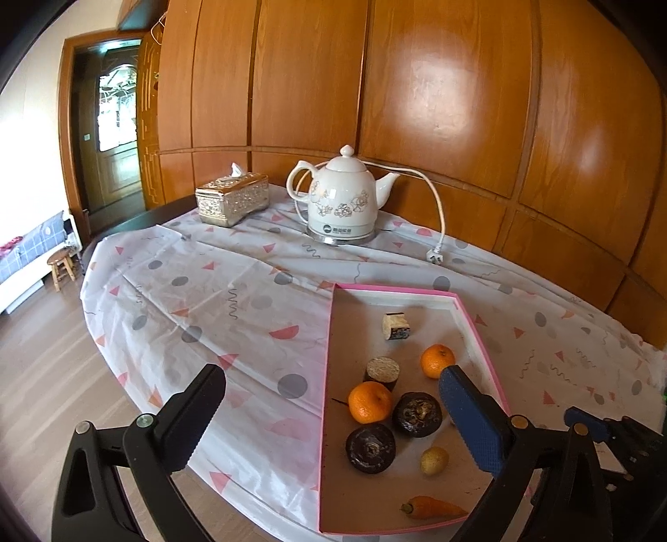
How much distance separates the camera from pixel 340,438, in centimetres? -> about 20.2 cm
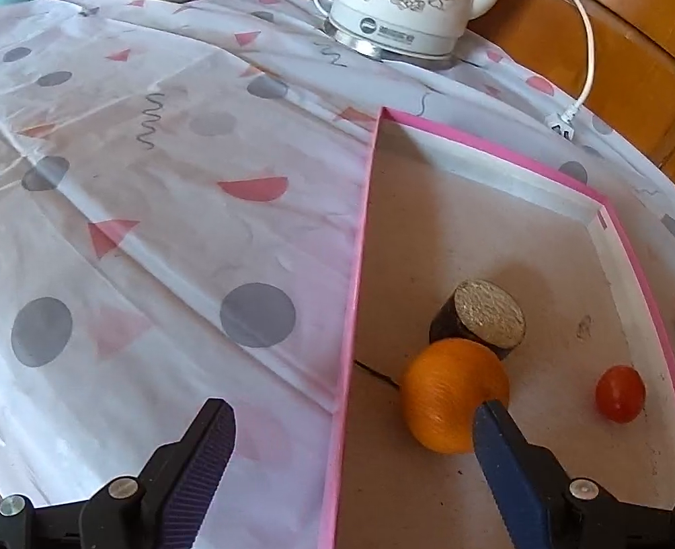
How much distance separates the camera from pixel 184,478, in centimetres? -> about 7.5 cm
